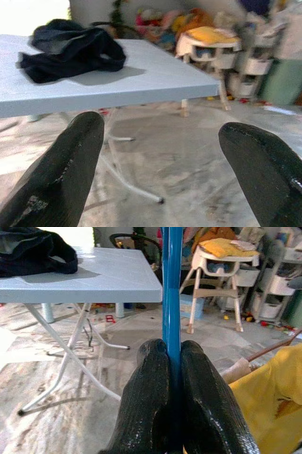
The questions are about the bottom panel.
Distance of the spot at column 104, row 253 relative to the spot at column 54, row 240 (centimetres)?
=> 40.4 centimetres
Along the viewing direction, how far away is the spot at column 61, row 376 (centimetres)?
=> 101.1 centimetres
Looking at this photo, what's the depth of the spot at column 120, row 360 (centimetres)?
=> 139.5 centimetres
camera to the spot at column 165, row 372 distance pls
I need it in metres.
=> 0.068 metres
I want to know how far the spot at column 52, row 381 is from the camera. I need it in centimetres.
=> 120.6 centimetres
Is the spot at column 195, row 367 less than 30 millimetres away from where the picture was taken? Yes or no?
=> No
